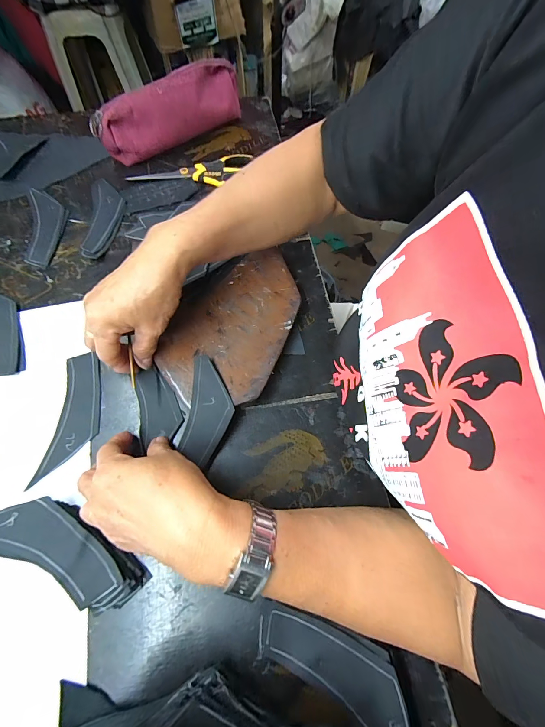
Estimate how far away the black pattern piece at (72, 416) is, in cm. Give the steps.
Opposite edges: (78, 355), (37, 483)
Actual size ≈ 13.9 cm
Apparent size = √((78 − 37)² + (483 − 355)²) = 134 px
Focal length ≈ 310 px
Depth = focal length × actual size ÷ apparent size = 310 × 13.9 ÷ 134 = 32.2 cm
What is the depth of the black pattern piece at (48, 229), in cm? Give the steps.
Opposite edges: (45, 192), (42, 269)
Actual size ≈ 10.5 cm
Apparent size = √((45 − 42)² + (269 − 192)²) = 77 px
Depth = focal length × actual size ÷ apparent size = 310 × 10.5 ÷ 77 = 42.3 cm
